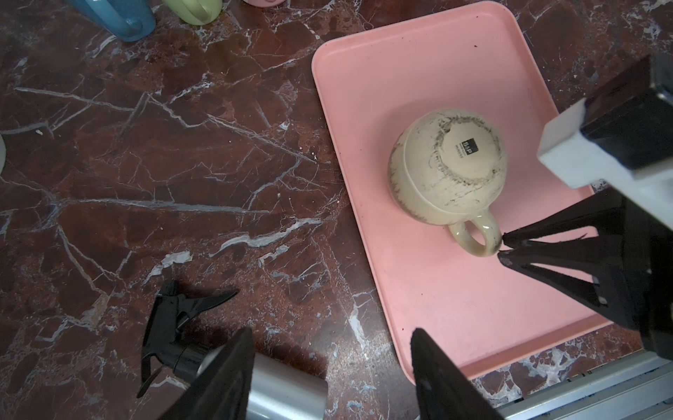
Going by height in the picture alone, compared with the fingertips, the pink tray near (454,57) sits higher.
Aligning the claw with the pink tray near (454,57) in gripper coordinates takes 157 mm right and 115 mm up.
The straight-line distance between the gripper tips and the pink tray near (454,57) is 348 mm.
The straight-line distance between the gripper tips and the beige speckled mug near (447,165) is 152 mm.
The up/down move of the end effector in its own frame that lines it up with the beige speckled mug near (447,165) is 33 mm up.
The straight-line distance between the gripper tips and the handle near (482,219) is 177 mm.
